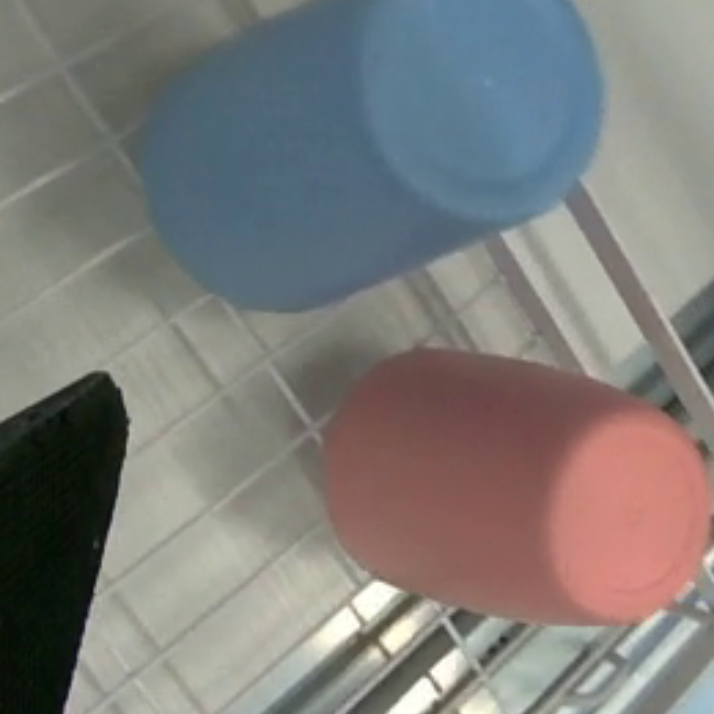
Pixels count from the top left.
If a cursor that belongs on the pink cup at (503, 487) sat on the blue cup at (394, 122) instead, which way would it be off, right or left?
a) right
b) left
b) left
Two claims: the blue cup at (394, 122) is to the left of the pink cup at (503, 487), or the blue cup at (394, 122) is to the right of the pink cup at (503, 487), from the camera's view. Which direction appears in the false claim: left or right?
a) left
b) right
b) right
